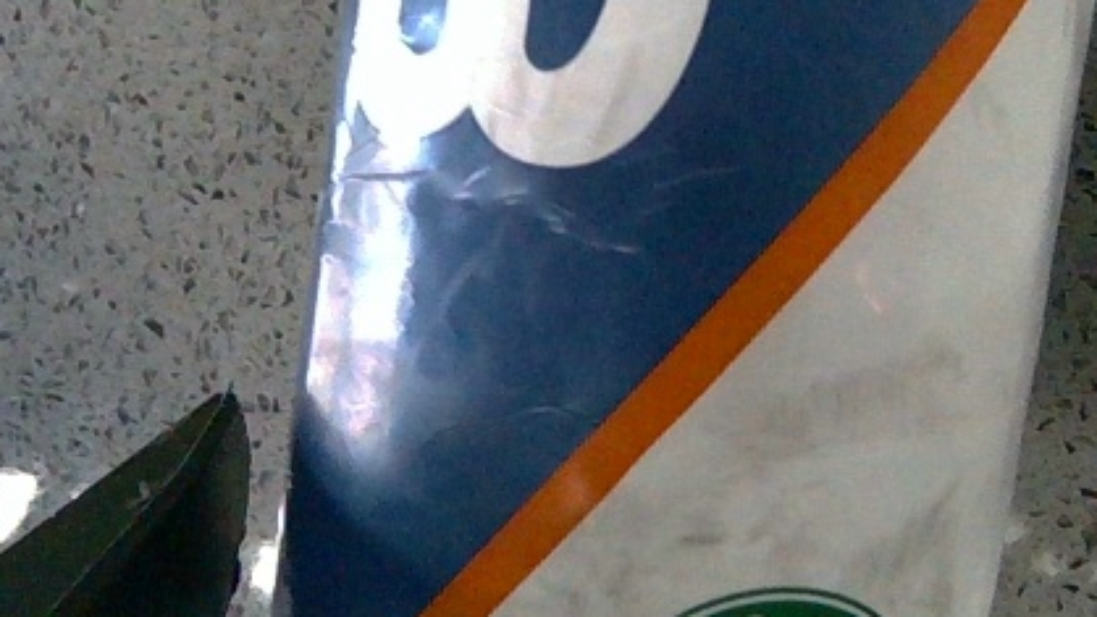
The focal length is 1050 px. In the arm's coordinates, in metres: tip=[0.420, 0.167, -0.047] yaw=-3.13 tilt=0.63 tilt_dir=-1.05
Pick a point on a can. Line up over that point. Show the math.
Can: at (712, 187)
Going straight down, the gripper lands at: (661, 431)
Gap right in the picture ≈ 0.010 m
Gap up in the picture ≈ 0.022 m
Picture right, in the arm's axes = (cos(yaw), sin(yaw)) = (cos(-3.13), sin(-3.13)) = (-1.000, -0.012)
Picture up, in the arm's axes = (-sin(yaw), cos(yaw)) = (0.012, -1.000)
Move = gap right × picture right + gap up × picture up = 0.010 × (-1.000, -0.012) + 0.022 × (0.012, -1.000) = (-0.010, -0.022) m
Goal = tip + move = (0.420, 0.167) + (-0.010, -0.022) = (0.410, 0.145) m
Distance to move = √((-0.010)² + (-0.022)²) = 0.024 m
Lined up already (within 0.02 m)? 0.024 ≥ 0.02, so no
